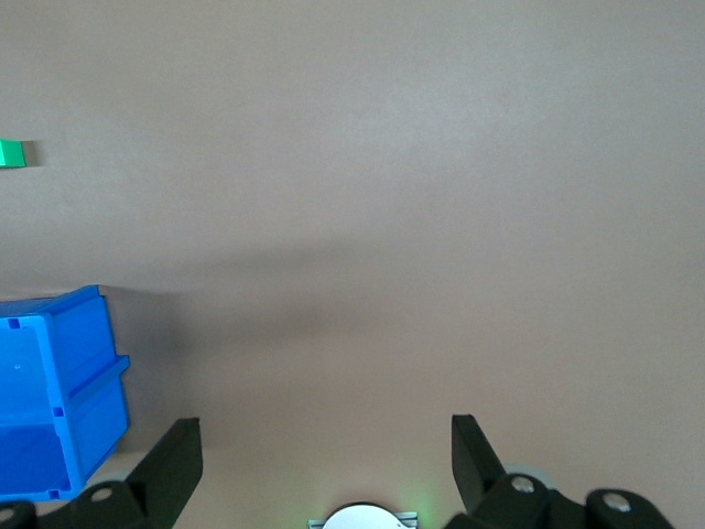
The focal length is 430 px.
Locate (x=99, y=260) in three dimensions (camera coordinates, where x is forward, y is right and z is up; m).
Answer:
(0.633, -0.383, 0.008)

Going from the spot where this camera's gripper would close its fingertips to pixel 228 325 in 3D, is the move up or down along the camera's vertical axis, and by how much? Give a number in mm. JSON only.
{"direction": "down", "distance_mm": 31}

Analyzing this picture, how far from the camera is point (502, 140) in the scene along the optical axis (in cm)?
58.0

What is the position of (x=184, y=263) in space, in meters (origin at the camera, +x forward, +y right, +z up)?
(0.631, -0.253, 0.003)

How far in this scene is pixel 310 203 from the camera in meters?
0.606

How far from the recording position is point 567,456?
681 mm

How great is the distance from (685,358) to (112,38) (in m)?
0.941

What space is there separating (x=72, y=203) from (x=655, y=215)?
0.837 meters

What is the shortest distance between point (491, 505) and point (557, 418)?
66.5 cm

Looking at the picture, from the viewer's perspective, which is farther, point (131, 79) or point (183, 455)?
point (131, 79)

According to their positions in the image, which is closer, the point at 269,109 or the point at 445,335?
the point at 269,109

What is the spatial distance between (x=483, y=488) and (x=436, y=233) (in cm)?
51.5

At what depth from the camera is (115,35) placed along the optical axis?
56.6 cm

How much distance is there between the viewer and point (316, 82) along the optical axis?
22.47 inches

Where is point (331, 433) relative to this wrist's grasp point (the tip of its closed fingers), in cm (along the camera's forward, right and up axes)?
(52.0, -2.8, -21.0)

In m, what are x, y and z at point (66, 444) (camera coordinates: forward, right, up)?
(0.522, -0.357, -0.221)

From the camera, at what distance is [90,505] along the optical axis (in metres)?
0.099

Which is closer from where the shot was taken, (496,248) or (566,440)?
(496,248)

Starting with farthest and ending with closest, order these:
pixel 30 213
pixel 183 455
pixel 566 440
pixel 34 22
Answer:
pixel 566 440 → pixel 30 213 → pixel 34 22 → pixel 183 455

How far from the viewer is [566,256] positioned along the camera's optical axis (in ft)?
2.006

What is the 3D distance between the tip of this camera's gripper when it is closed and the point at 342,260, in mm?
464

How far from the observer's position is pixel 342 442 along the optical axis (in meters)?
0.687

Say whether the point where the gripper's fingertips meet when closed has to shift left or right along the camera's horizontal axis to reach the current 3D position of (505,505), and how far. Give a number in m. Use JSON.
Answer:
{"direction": "right", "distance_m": 0.045}

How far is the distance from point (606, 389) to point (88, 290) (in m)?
0.795

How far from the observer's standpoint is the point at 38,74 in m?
0.579

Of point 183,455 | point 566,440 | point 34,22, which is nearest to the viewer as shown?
point 183,455

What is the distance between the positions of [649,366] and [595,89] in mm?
417
